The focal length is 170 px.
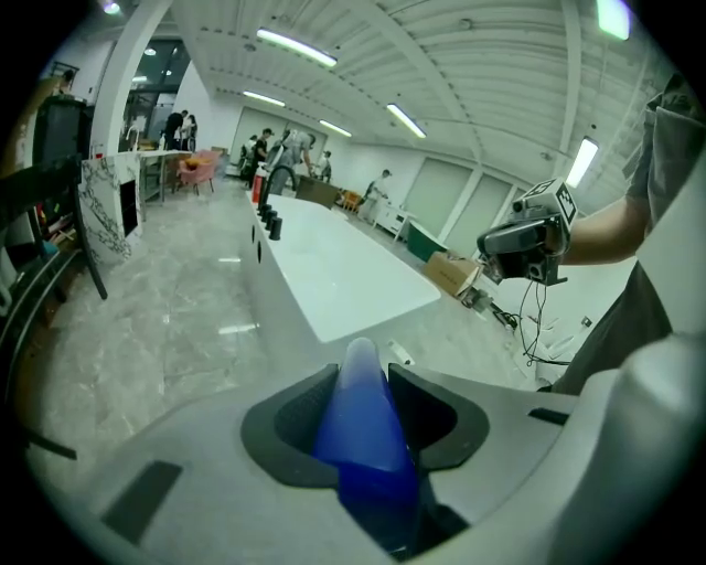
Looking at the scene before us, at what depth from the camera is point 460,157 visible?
10.604 feet

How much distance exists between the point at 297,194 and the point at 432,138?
372.9cm

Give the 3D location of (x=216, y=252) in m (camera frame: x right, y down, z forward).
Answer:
(-1.290, -0.280, 1.247)

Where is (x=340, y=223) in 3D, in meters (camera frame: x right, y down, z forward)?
(-0.149, -0.500, 1.354)

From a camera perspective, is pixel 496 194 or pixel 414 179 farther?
pixel 414 179

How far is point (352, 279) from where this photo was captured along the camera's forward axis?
126.0 cm

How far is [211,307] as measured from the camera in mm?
831

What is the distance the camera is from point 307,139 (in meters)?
2.315

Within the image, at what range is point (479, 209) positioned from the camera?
329.3cm

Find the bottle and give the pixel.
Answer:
(363, 425)

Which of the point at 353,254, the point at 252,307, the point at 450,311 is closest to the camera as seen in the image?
the point at 252,307

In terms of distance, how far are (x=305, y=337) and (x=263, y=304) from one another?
438 millimetres

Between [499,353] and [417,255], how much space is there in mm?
2818

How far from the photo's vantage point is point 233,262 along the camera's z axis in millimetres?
1244

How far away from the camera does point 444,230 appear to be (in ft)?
12.899

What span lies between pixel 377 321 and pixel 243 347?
29.73 inches

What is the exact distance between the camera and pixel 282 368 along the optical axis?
58.7cm

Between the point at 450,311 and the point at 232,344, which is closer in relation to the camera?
the point at 232,344
